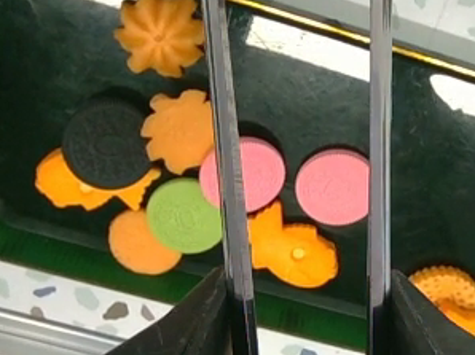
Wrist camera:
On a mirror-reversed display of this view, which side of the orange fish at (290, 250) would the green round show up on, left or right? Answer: right
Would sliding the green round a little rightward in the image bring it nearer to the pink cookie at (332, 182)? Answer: yes
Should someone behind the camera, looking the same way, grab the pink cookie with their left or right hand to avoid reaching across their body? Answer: right
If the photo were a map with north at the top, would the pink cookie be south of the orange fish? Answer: no
